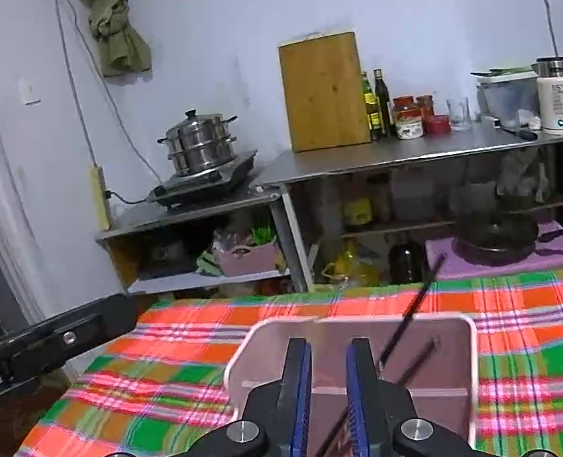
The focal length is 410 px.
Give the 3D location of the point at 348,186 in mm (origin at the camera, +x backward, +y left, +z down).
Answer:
(-1532, -253, -159)

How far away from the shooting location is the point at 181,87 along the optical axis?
5.487ft

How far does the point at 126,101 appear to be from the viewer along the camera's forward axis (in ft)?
5.556

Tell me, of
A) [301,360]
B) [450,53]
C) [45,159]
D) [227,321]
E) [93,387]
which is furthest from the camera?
[450,53]

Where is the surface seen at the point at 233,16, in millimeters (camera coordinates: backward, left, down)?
(-1510, 215, -872)

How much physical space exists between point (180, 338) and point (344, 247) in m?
1.169

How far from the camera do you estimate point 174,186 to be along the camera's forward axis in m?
1.366

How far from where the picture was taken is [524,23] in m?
1.237

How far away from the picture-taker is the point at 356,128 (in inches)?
58.85

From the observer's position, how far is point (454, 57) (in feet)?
4.493

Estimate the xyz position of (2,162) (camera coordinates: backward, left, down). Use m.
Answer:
(-1.082, 0.906, -0.222)

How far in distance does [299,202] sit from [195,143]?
16.67 inches

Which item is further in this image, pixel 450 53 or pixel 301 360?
pixel 450 53

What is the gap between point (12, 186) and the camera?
1.113m

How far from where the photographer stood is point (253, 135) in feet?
5.544

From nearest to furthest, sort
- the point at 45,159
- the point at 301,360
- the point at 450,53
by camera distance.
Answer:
the point at 301,360
the point at 45,159
the point at 450,53

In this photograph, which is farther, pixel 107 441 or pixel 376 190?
pixel 376 190

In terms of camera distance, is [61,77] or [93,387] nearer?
[93,387]

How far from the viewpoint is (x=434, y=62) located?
1.396 metres

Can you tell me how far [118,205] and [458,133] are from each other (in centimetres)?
131.8

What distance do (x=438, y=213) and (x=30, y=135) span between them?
150.9 centimetres

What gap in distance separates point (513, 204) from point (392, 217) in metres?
0.475

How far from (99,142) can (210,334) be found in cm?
122.4
